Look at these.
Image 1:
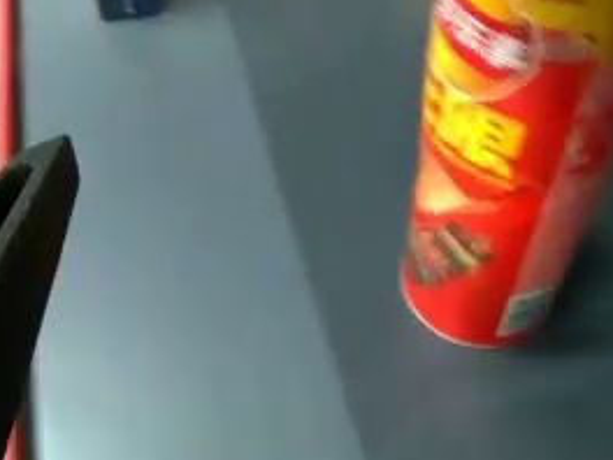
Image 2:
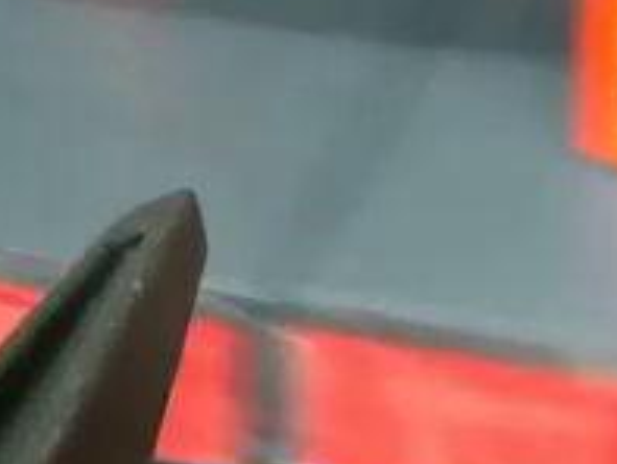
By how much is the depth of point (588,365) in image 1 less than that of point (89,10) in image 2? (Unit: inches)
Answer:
3.1 inches
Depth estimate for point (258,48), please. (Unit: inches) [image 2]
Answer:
14.8 inches
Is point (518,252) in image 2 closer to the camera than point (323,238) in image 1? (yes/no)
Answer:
Yes
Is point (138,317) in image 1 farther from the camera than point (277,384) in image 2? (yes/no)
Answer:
Yes
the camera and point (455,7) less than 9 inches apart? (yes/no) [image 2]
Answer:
No
